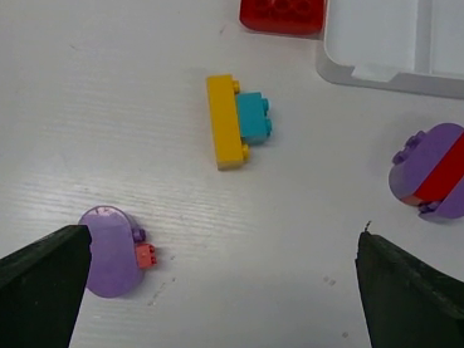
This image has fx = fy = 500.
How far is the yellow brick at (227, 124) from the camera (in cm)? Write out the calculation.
Real span ≈ 6.6 cm
Opposite edges: (222, 76), (233, 167)
Apparent span = √((233 - 222)² + (167 - 76)²) = 92 px
Depth = focal length · real span / apparent span = 500 · 6.6 / 92 = 35.9 cm
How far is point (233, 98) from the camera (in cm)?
35.3
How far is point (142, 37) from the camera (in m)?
0.390
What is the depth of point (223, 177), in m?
0.376
